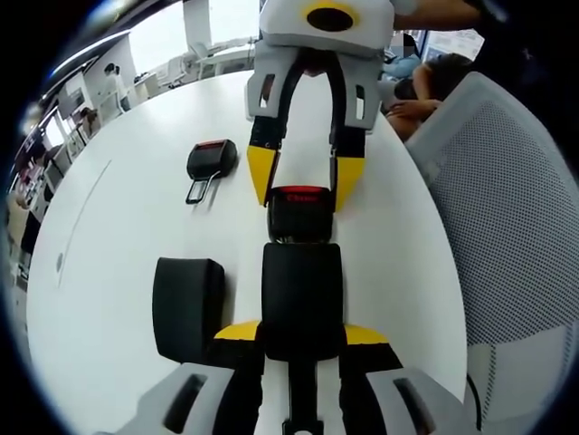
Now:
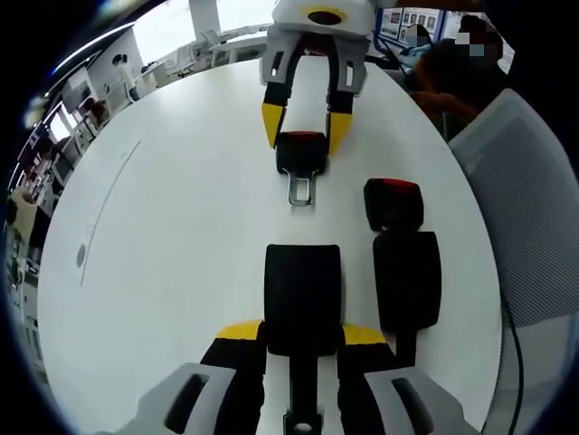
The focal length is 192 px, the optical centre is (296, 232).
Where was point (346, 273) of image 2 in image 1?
[240, 286]
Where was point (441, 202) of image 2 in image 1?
[379, 208]
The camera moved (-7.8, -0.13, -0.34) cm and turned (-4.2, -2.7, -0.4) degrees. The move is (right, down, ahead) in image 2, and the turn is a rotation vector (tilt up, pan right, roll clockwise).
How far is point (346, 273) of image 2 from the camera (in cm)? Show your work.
In image 1: (240, 286)
Lens distortion: small
Corrected for the turn = (240, 286) rotated by (4.2, 2.7, 0.4) degrees = (250, 270)
Shift in x = 250 - 346 = -96 px
Pixels from centre = 250 - 296 = -46 px
Depth = (focal length · move right - pixels from centre · move ahead) / shift = (192 · (-7.8) - (-46) · (-0.34)) / (-96) = (-1497.6 - 15.64) / (-96) = -1513.24 / (-96) = 15.8 cm
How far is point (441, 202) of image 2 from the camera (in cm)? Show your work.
In image 1: (379, 208)
Lens distortion: too large to triangulate
Depth by eye ≈ 17.4 cm
